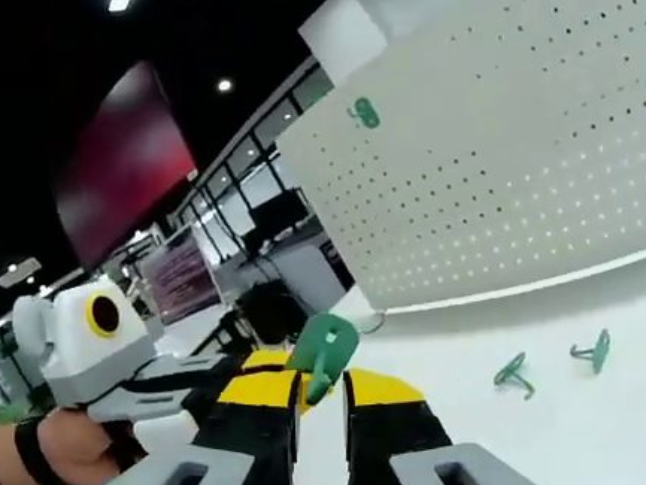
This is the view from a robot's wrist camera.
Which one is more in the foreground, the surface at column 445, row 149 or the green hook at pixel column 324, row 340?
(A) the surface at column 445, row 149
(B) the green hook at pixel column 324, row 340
B
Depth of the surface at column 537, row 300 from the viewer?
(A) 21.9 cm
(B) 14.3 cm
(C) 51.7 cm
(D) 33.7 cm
D
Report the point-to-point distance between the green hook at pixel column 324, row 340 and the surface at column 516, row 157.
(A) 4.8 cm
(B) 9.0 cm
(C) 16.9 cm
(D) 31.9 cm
D
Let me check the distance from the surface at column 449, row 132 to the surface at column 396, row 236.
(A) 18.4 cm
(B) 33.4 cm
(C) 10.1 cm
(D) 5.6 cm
A
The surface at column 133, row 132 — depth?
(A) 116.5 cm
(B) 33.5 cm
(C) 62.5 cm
C
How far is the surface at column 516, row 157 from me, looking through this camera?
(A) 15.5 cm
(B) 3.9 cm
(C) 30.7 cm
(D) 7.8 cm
C
